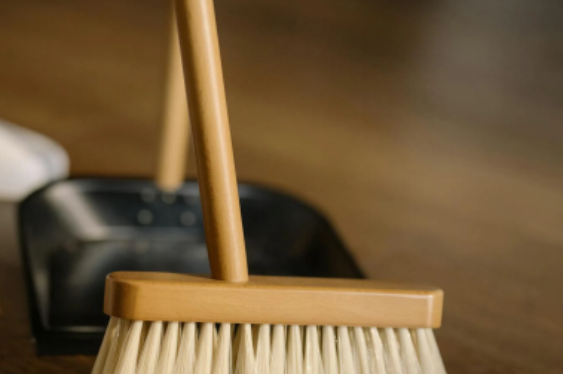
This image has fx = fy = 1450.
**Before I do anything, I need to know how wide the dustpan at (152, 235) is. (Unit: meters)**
0.265

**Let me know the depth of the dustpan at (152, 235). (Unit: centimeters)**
136.4

